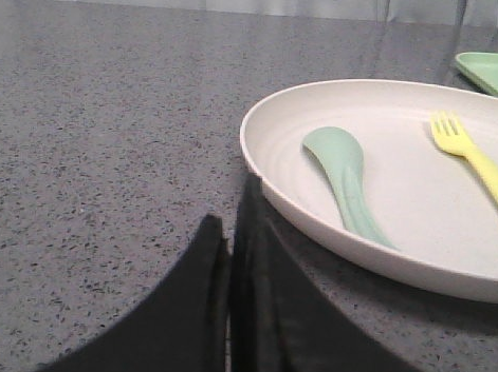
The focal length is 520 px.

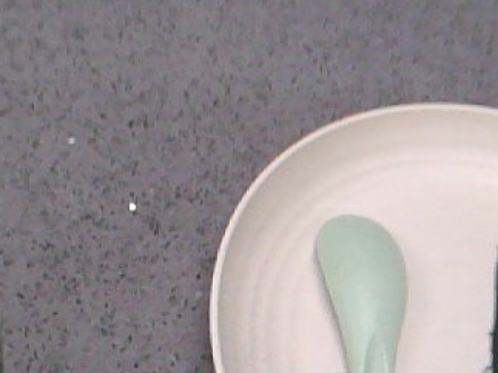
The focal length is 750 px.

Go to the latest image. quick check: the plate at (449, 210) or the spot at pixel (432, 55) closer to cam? plate at (449, 210)
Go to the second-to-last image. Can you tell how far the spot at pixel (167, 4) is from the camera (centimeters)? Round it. 72
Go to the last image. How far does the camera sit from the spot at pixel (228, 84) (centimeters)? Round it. 39
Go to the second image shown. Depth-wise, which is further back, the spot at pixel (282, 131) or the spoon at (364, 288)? spot at pixel (282, 131)
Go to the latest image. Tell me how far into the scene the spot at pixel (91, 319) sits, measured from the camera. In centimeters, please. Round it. 30
